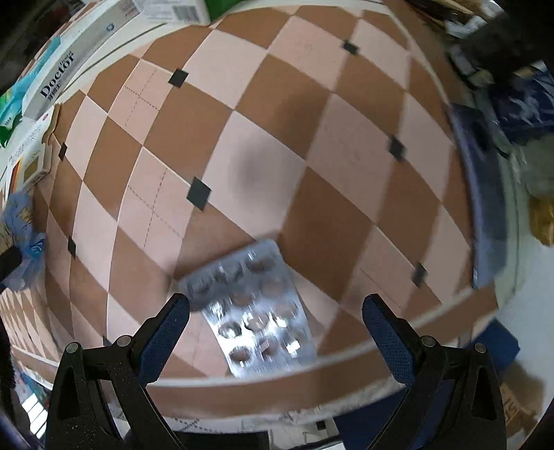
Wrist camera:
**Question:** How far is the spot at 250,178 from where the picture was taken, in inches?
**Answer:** 5

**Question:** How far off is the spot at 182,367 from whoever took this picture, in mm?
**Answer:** 130

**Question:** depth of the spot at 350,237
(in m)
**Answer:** 0.12

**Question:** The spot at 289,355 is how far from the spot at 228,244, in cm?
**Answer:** 9

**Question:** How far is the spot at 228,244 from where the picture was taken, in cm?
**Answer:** 12

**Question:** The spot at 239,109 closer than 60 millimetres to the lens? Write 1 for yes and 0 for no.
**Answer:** 0

